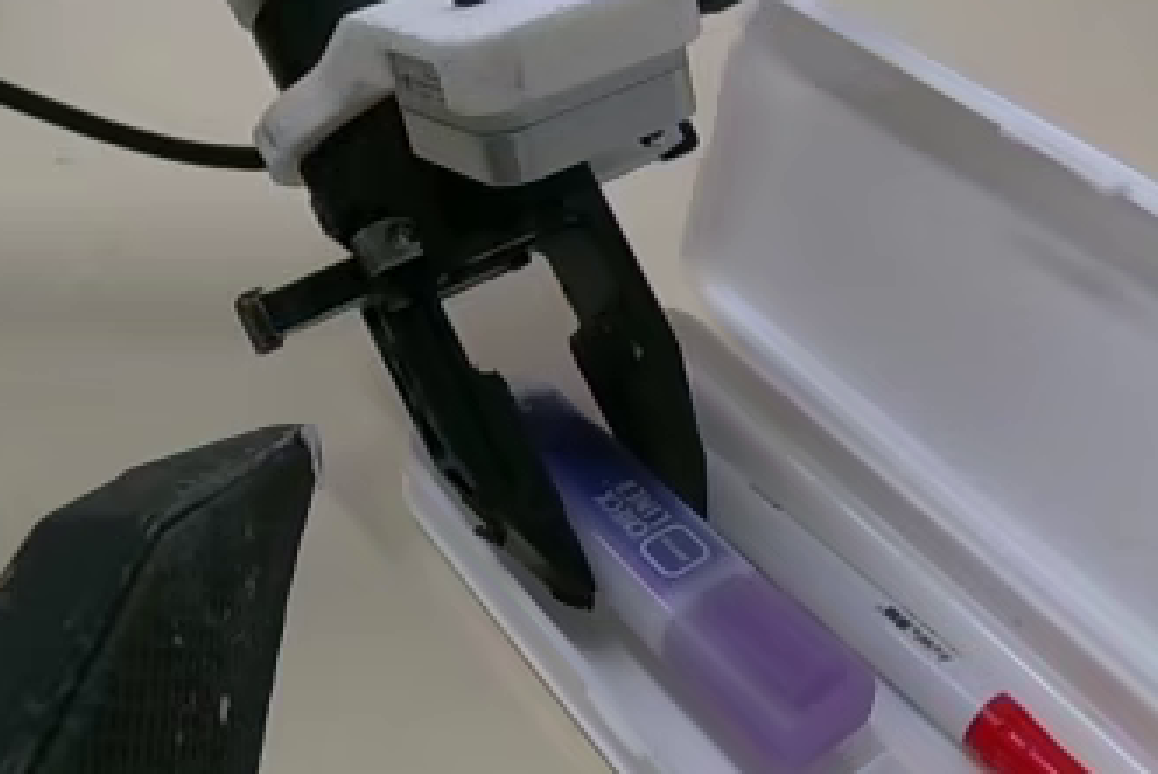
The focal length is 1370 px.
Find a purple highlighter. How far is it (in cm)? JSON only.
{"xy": [750, 653], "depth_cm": 27.5}
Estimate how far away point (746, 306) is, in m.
0.371
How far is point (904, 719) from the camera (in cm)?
28.9
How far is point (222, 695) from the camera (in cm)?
8.3
